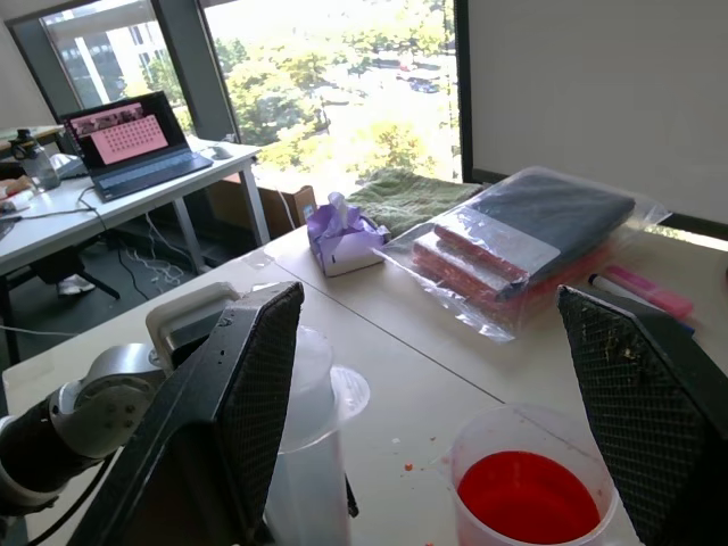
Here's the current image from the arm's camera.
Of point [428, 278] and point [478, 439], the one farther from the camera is point [428, 278].
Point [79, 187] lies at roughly 129.8 cm from the camera.
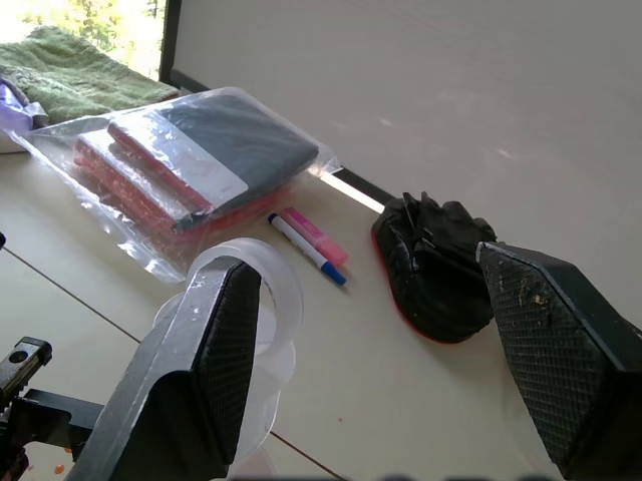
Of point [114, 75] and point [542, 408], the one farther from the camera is point [114, 75].
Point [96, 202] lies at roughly 37.1 cm from the camera.
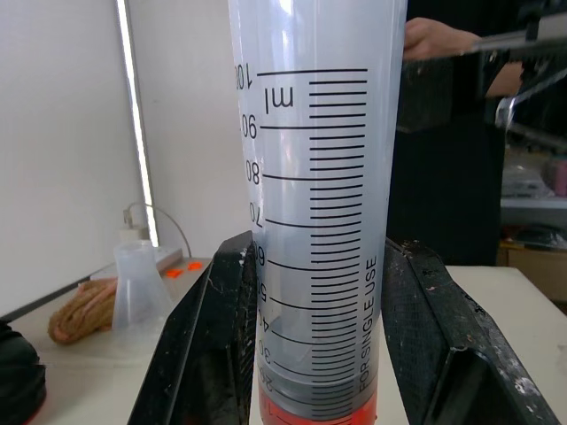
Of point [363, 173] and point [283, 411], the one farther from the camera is point [283, 411].
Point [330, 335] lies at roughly 8.4 cm from the camera.
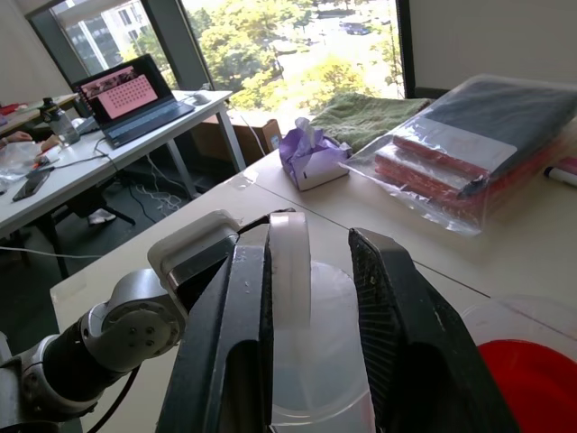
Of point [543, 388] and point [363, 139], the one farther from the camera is point [363, 139].
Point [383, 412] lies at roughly 7.1 cm from the camera.
